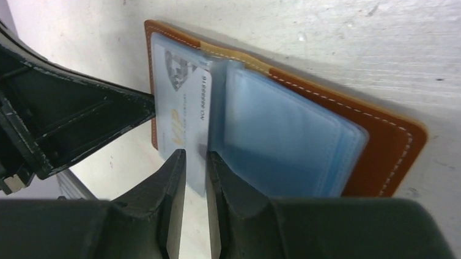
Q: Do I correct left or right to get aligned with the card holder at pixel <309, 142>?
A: For the card holder at pixel <309, 142>, it's right.
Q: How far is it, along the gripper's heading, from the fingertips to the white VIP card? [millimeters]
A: Approximately 34 mm.
